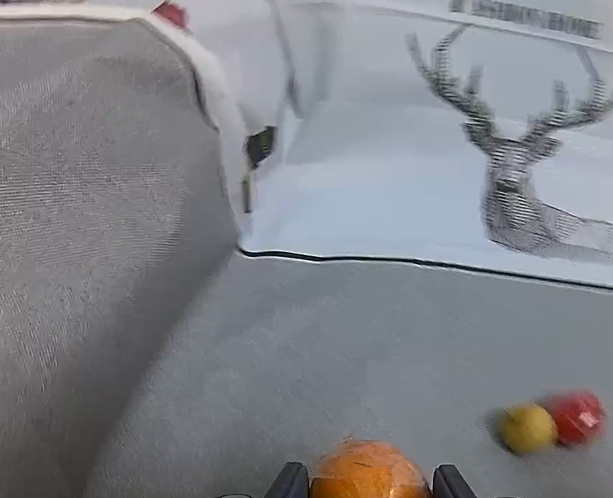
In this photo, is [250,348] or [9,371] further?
[250,348]

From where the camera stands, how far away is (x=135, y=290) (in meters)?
0.222

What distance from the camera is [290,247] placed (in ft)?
1.250

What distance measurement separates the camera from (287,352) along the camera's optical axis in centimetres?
30.8

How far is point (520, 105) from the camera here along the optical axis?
0.417 metres

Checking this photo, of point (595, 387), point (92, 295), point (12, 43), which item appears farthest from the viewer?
point (595, 387)

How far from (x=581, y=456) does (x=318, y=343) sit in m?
0.164

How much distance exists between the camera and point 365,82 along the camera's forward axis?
16.23 inches

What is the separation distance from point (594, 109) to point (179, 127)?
0.338 metres

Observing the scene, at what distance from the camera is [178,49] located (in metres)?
0.274

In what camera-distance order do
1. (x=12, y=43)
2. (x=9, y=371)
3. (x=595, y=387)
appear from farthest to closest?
(x=595, y=387)
(x=12, y=43)
(x=9, y=371)

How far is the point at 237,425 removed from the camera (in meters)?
0.271

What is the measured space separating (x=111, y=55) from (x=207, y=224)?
11.2cm

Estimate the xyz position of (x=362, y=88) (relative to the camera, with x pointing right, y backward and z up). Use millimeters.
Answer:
(41, -414, 128)

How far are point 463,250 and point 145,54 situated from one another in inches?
9.83

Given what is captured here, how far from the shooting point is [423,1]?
390 mm

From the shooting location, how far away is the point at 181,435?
263 millimetres

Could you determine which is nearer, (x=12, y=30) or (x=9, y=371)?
(x=9, y=371)

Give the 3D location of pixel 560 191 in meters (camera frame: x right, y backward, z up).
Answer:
(0.208, -0.414, 0.054)

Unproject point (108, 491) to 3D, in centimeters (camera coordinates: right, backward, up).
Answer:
(-10.1, -23.5, -11.4)

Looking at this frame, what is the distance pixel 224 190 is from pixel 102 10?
0.442 feet

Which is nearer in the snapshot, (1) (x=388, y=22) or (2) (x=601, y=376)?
(2) (x=601, y=376)

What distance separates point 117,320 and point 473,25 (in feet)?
1.143
